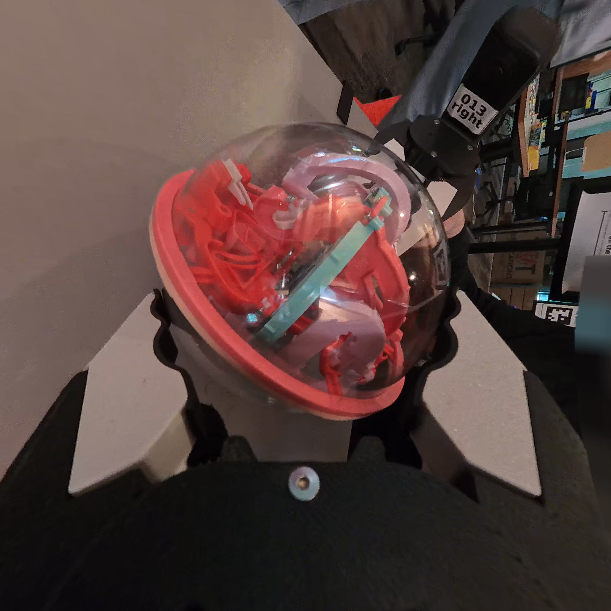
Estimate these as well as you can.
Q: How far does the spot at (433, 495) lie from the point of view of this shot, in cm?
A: Approx. 4.7 cm.
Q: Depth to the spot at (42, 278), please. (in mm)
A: Approx. 142 mm.
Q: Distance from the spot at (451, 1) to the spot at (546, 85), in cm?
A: Approx. 116.3 cm.
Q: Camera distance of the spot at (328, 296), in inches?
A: Approx. 3.8 in.
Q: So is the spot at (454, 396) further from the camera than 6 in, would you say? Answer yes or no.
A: No.
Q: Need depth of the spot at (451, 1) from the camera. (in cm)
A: Approx. 228.6 cm.
